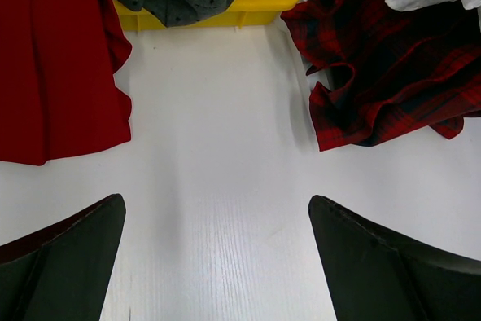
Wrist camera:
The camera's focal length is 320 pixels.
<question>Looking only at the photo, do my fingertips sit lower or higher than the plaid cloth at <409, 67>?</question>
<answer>Lower.</answer>
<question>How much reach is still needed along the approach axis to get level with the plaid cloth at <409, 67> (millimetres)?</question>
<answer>216mm.</answer>
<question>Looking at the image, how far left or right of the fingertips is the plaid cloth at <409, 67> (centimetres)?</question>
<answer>Right by 20.1cm.</answer>
